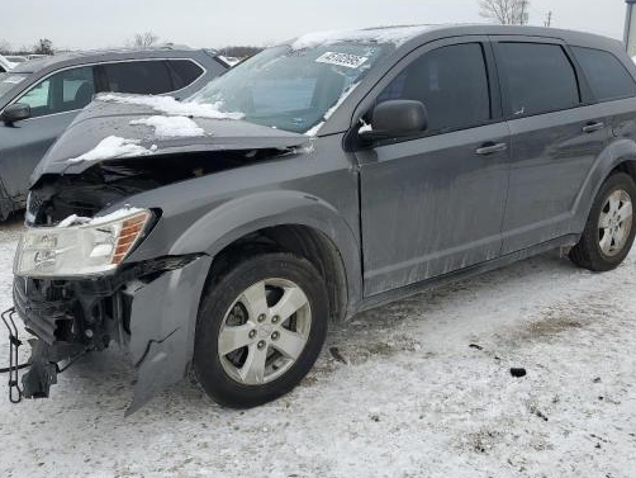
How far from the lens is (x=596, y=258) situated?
4.66 meters

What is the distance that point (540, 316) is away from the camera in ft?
13.2

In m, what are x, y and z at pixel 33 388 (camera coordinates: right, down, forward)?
(-1.17, 0.61, 2.58)

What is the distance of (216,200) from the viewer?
2.68 m

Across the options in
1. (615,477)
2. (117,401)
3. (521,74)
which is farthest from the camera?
(521,74)

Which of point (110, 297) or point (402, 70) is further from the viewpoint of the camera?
point (402, 70)

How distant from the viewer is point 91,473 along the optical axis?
8.37 ft

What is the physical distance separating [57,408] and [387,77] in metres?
2.33

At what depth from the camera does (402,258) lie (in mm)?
3390

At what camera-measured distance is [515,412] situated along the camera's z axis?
2.92m

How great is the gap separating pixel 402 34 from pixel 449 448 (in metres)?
2.22

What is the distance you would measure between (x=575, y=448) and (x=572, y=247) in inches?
92.0

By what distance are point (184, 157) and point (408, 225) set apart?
127 centimetres

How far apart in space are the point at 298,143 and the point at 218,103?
973mm

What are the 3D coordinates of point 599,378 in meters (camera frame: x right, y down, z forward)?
(1.45, 0.71, 3.23)

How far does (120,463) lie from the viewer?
262 cm

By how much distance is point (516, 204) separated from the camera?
3894 millimetres

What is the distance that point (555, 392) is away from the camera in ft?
10.1

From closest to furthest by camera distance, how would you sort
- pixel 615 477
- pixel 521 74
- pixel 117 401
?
pixel 615 477, pixel 117 401, pixel 521 74

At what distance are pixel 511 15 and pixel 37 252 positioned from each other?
67608mm

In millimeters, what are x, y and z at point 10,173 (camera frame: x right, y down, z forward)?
(-3038, -652, 6180)

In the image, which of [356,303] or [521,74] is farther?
[521,74]

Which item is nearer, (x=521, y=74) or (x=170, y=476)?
(x=170, y=476)
